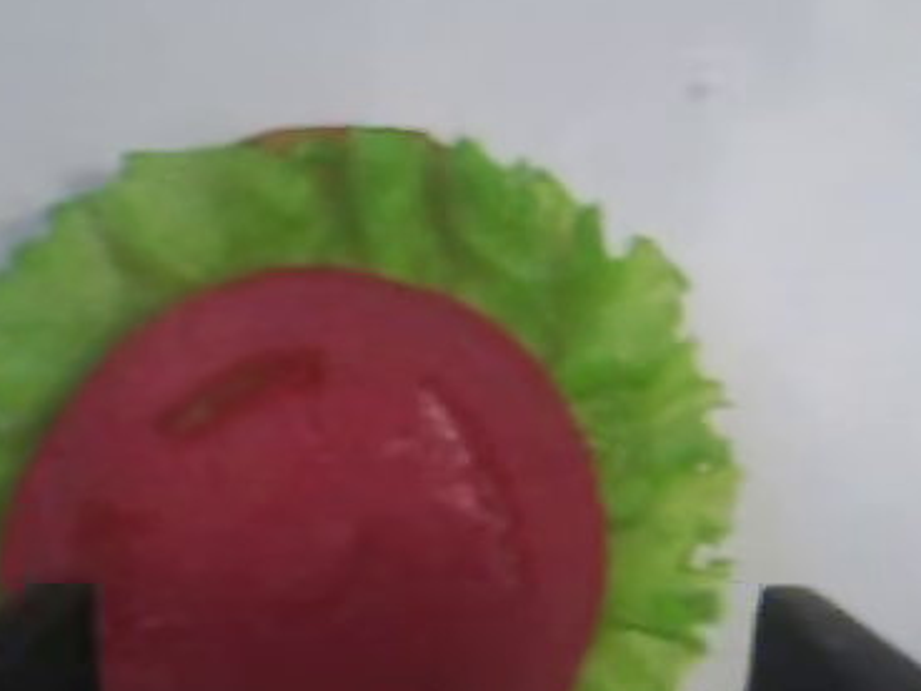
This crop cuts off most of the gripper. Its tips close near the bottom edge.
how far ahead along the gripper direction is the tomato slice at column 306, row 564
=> 0.027 m from the fingertips.
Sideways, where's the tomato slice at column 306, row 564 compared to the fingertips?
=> Maybe 0.015 m to the left.
